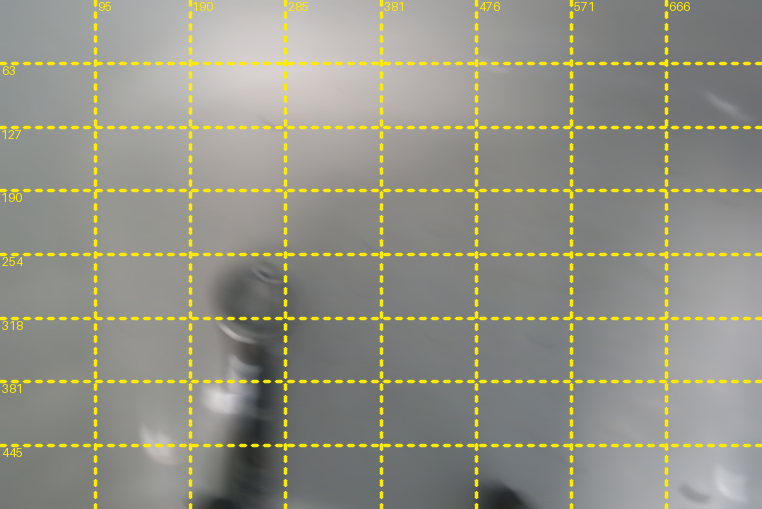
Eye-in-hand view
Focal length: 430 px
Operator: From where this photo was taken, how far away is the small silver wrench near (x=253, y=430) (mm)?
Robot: about 91 millimetres
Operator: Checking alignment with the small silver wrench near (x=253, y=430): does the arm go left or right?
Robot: left
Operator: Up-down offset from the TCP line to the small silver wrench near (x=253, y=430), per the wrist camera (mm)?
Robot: up: 18 millimetres
